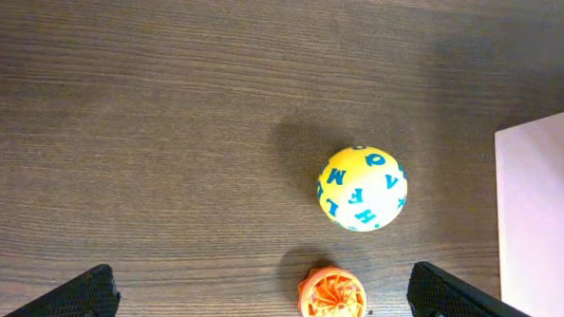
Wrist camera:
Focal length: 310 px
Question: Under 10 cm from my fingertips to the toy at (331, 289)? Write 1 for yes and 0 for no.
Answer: 0

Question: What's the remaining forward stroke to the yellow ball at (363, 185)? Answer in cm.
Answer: About 11.5 cm, forward only.

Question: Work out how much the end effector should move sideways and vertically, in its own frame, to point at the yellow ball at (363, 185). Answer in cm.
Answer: You'd move 6.7 cm to the right and 2.9 cm down.

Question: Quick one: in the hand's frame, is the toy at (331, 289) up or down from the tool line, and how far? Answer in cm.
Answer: In the gripper's own frame, the vertical correction needed to align with the toy at (331, 289) is 11.5 cm down.

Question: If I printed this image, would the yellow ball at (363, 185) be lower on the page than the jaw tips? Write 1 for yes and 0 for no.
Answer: 0.

